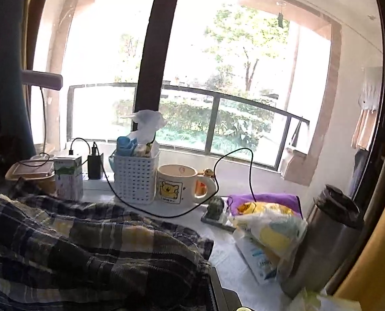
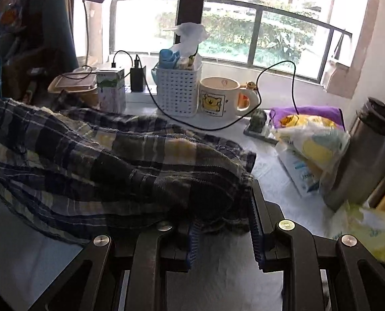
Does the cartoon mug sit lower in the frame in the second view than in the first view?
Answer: no
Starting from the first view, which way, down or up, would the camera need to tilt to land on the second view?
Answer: down
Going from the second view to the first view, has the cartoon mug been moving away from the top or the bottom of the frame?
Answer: the top
